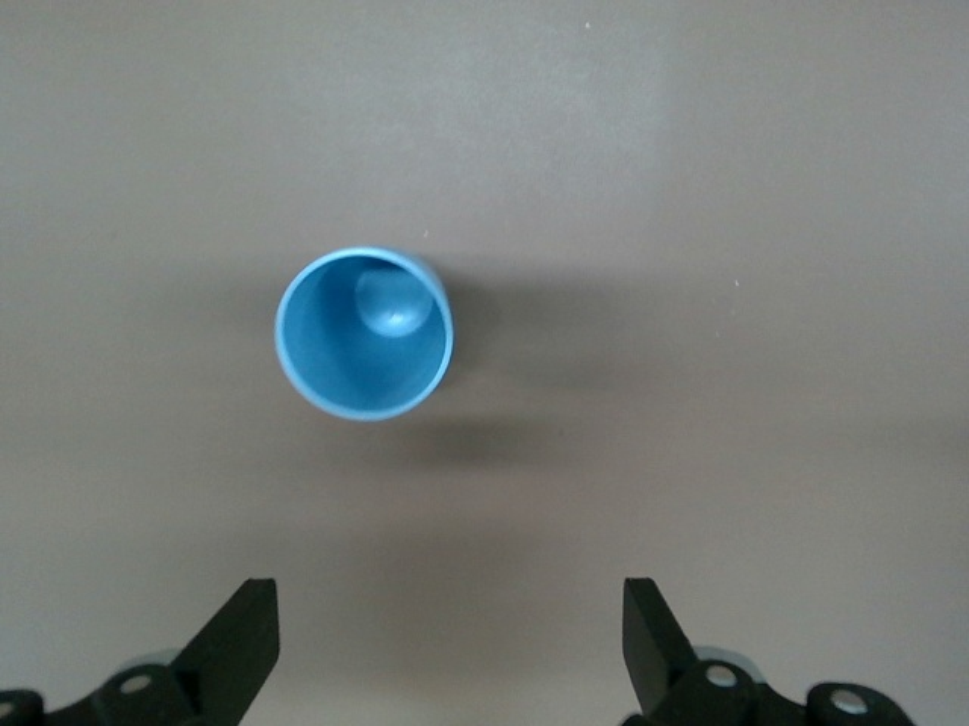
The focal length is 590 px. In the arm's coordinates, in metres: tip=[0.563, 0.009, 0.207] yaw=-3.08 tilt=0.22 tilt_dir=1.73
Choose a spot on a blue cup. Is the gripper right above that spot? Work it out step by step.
Blue cup: pixel (365, 328)
Going straight down, the gripper lands at: (464, 362)
Offset right in the picture ~ -0.062 m
Offset up in the picture ~ 0.024 m
Picture right, in the arm's axes = (cos(yaw), sin(yaw)) = (cos(-3.08), sin(-3.08)) = (-0.998, -0.062)
Picture up, in the arm's axes = (-sin(yaw), cos(yaw)) = (0.062, -0.998)
Move = offset right * picture right + offset up * picture up = -0.062 * (-0.998, -0.062) + 0.024 * (0.062, -0.998) = (0.063, -0.020) m
Goal = tip + move = (0.563, 0.009) + (0.063, -0.020) = (0.626, -0.011) m
Distance to move = sqrt(0.063**2 + (-0.020)**2) = 0.066 m
Lined up (within 0.02 m)? 0.066 >= 0.02, so no
